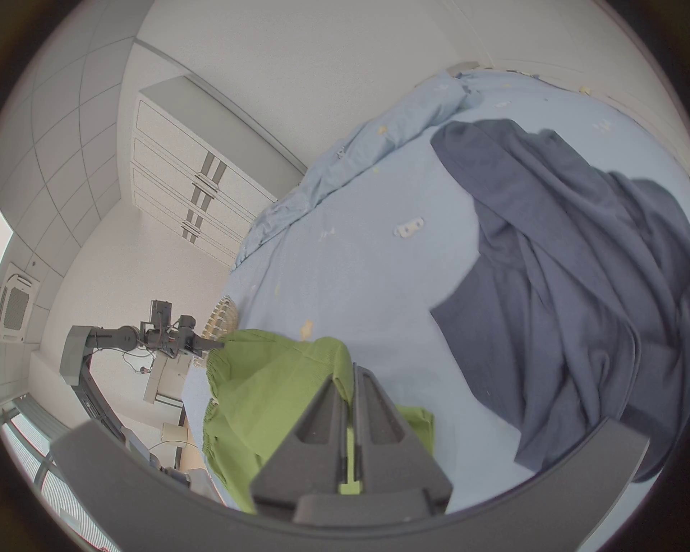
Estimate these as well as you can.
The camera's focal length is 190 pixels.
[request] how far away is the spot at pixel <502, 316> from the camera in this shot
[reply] Close to 125 millimetres.
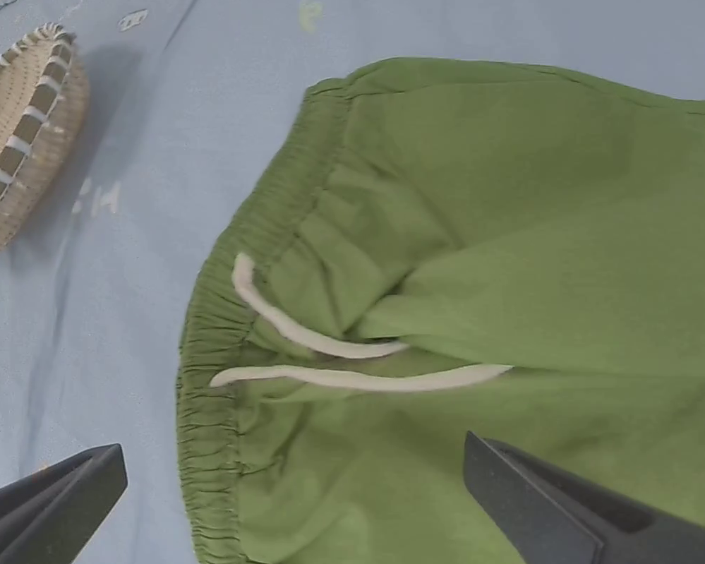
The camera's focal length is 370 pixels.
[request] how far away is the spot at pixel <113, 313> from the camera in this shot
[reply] Close to 224 millimetres.
